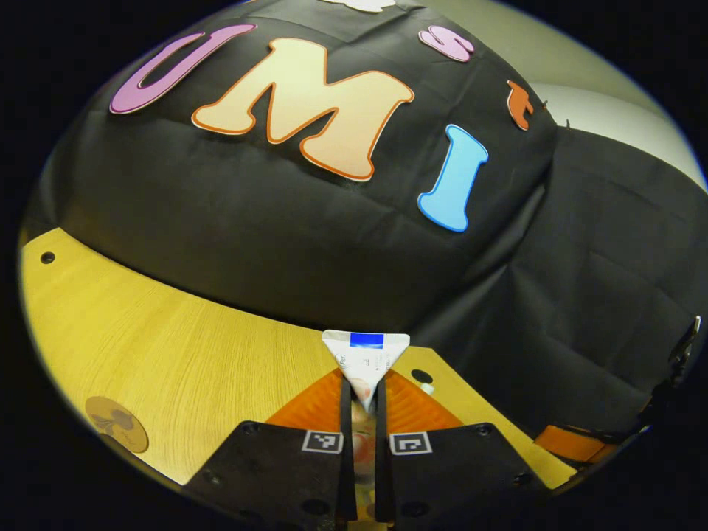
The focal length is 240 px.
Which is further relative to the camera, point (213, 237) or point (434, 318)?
point (434, 318)

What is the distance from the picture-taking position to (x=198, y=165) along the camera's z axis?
1.010 feet

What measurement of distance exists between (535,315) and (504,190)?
0.449 m

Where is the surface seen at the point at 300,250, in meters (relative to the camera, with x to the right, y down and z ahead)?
(-0.099, -0.032, 0.428)

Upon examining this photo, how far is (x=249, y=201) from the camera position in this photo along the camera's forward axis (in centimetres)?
36.7

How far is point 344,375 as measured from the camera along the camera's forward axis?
0.115m

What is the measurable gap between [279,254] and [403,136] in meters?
0.364

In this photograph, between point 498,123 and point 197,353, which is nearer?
point 197,353

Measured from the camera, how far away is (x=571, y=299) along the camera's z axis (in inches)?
19.13

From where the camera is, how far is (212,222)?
0.356 meters

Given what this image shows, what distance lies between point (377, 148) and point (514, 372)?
80.0 cm

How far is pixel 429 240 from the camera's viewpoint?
1.670 ft

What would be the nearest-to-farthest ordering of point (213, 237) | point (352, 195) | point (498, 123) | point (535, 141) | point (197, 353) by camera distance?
point (197, 353) < point (213, 237) < point (352, 195) < point (498, 123) < point (535, 141)

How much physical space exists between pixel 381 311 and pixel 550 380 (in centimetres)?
59.6

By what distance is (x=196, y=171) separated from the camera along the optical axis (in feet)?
1.019

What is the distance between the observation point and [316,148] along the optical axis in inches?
14.55

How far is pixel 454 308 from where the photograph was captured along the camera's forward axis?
617mm

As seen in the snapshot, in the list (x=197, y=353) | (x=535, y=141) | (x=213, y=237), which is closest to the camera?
(x=197, y=353)

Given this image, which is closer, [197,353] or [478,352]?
[197,353]

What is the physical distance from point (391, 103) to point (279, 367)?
585 millimetres

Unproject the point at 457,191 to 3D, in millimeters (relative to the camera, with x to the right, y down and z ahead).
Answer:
(241, -201, 494)

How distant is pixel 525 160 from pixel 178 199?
960 millimetres

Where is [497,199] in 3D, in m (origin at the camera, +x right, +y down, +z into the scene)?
(0.400, -0.215, 0.554)
